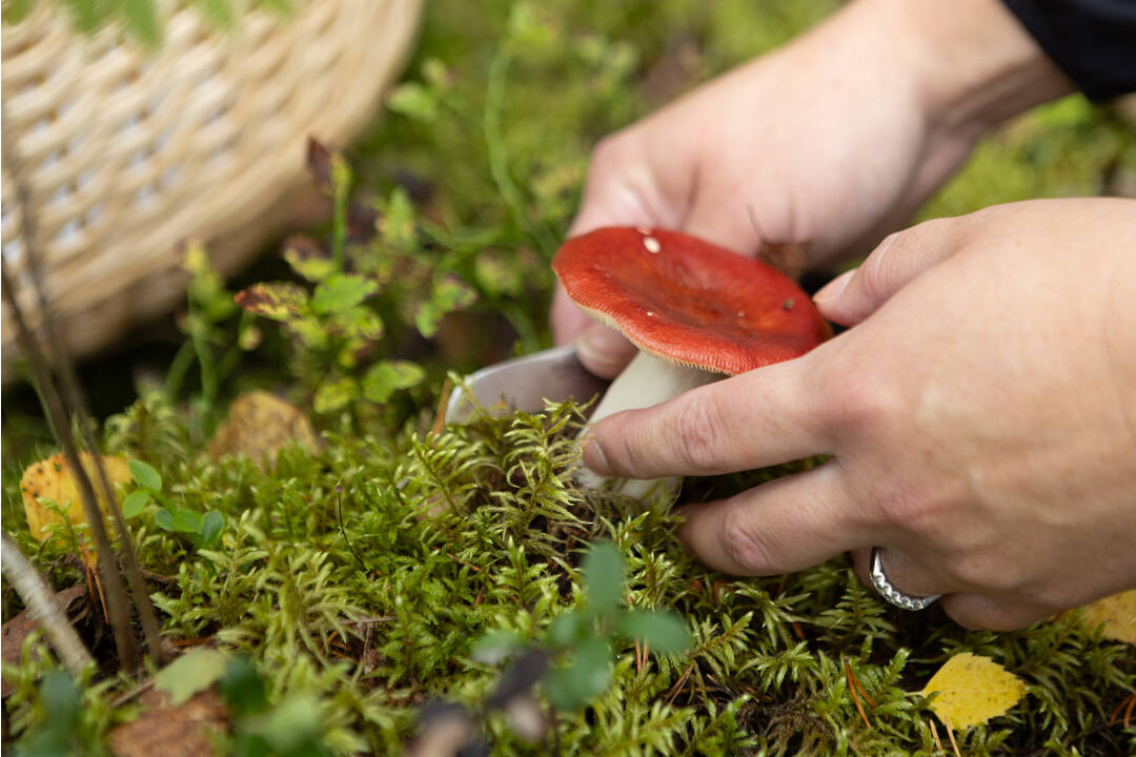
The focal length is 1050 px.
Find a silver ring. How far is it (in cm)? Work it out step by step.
Position in the image: (892, 590)
Edges: (871, 568), (923, 609)
Apparent size = √((923 - 871)² + (609 - 568)²) = 66 px
Actual size ≈ 1.6 cm
Distance from the camera = focal length × actual size / apparent size = 1050 × 1.6 / 66 = 25.5 cm
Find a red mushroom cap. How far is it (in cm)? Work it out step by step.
Position in the image: (689, 298)
Edges: (554, 259), (825, 339)
Apparent size = √((825 - 554)² + (339 - 259)²) = 283 px
Actual size ≈ 7.3 cm
Distance from the camera = focal length × actual size / apparent size = 1050 × 7.3 / 283 = 27.1 cm
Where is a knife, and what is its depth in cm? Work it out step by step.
Position in the image: (524, 385)
Edges: (446, 403), (606, 381)
Apparent size = √((606 - 446)² + (403 - 381)²) = 162 px
Actual size ≈ 4.6 cm
Distance from the camera = focal length × actual size / apparent size = 1050 × 4.6 / 162 = 29.8 cm
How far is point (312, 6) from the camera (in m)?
0.353
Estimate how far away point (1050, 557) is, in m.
0.229
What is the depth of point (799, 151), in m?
0.329
